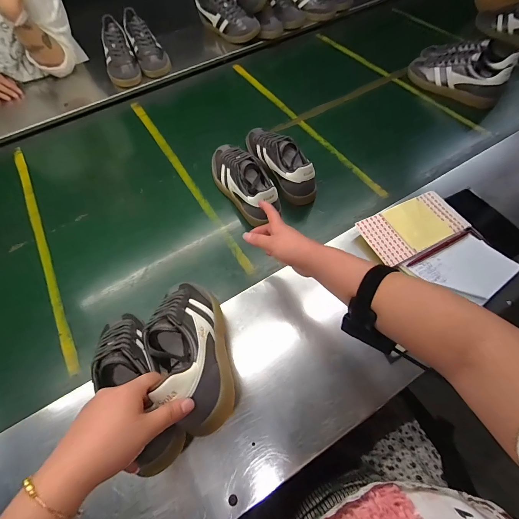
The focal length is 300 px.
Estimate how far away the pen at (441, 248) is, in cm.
54.3
